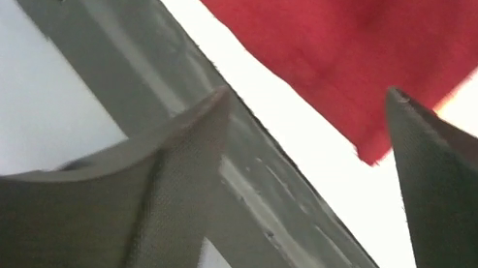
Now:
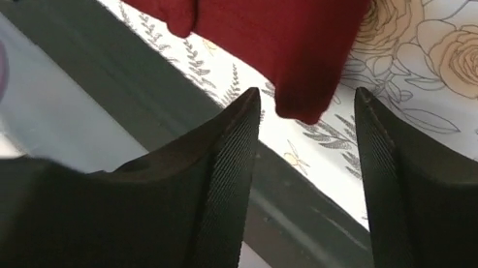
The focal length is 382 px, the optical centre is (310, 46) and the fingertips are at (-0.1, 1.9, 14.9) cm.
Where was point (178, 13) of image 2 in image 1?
[306, 83]
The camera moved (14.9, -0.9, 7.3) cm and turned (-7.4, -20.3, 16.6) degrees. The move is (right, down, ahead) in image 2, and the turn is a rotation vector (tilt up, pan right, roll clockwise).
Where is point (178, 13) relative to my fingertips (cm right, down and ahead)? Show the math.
Same point in image 1: (306, 83)
Lens distortion: small
Without the rotation = (306, 83) rotated by (7.4, 20.3, -16.6) degrees = (449, 14)
Parallax in x = 449 − 178 = 271 px
Pixels from centre = 449 − 310 = 139 px
Depth = (focal length × move right − pixels from centre × move ahead) ÷ parallax = (382 × 14.9 − 139 × 7.3) ÷ 271 = (5691.8 − 1014.7) ÷ 271 = 4677.1 ÷ 271 = 17.3 cm
Right of the camera = (x − centre x) × depth ÷ focal length = (178 − 310) × 17.3 ÷ 382 = -6.0 cm
Down from the camera = (y − centre y) × depth ÷ focal length = (13 − 46) × 17.3 ÷ 382 = -1.5 cm
From the fingertips = (right, down, depth) − fingertips = (-6.0, -1.5, 17.3) − (-0.1, 1.9, 14.9) = (-5.9, -3.4, 2.4) cm
Between the fingers? no
